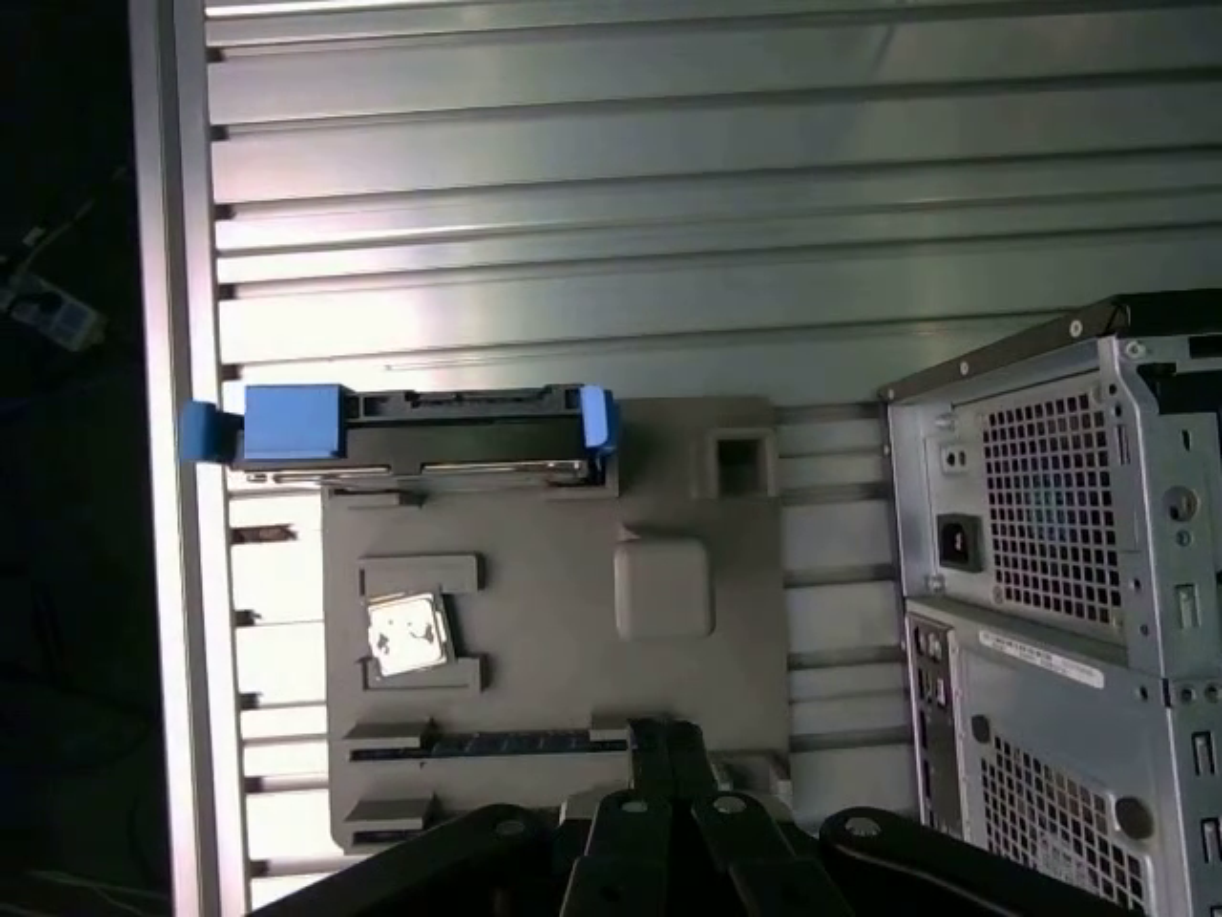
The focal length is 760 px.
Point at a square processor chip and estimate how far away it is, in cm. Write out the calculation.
Location: (403, 637)
Edges: (402, 594), (416, 671)
Size in pixels = √((416 − 402)² + (671 − 594)²) = 78 px
True size ≈ 3.6 cm
Depth = focal length × true size / size in pixels = 760 × 3.6 / 78 = 35.1 cm
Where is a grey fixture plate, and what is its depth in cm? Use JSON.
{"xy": [556, 652], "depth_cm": 35.6}
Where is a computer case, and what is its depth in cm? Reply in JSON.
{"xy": [1051, 575], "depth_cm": 26.2}
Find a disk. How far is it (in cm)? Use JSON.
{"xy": [411, 436], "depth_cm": 21.1}
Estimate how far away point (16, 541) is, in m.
1.125
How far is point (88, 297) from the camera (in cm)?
115.6
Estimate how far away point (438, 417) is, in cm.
21.2
